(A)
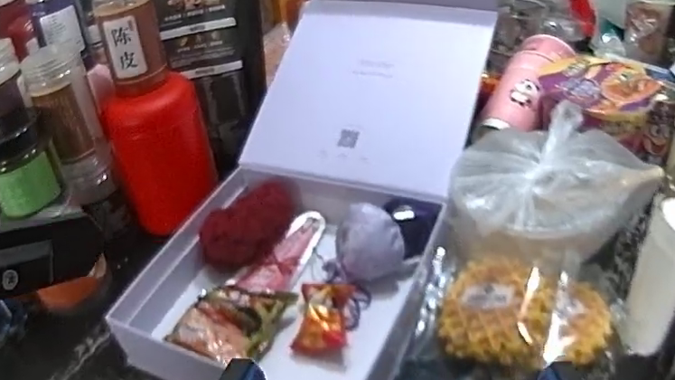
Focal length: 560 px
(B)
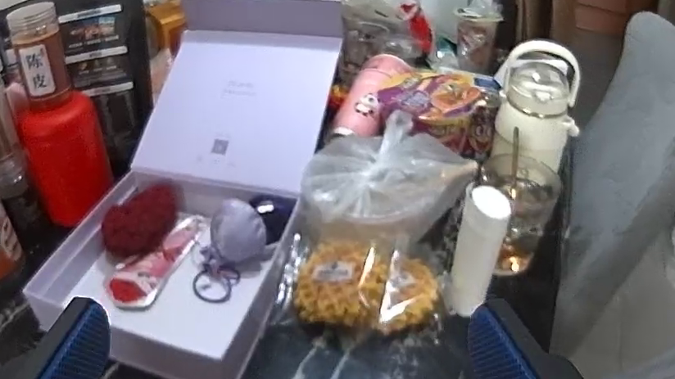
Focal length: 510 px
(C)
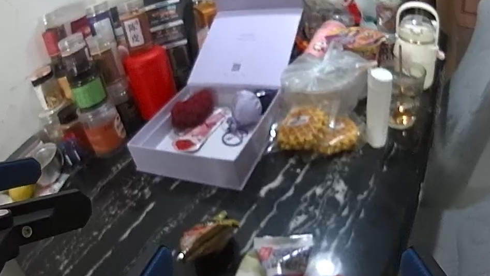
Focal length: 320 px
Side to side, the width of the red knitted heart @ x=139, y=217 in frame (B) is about 2.6 inches.
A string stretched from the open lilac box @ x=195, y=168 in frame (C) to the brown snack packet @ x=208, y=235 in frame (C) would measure 6.5 inches.
